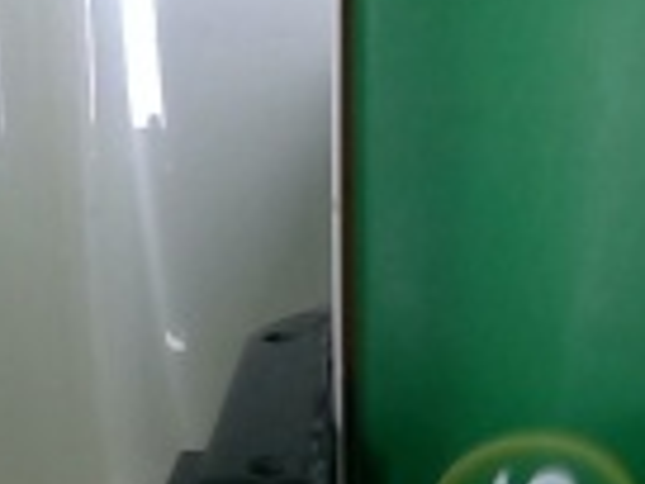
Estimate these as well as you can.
(1) Where along the depth axis is the spot at x=305, y=277, counting from the camera (inches)? Return JSON.
Solution: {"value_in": 8.5}
(2) Is the spot at x=30, y=277 in excess of 6in from the lens? Return JSON.
Solution: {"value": true}
(3) Less than 6in between the lens and the spot at x=305, y=102? Return JSON.
Solution: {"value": false}
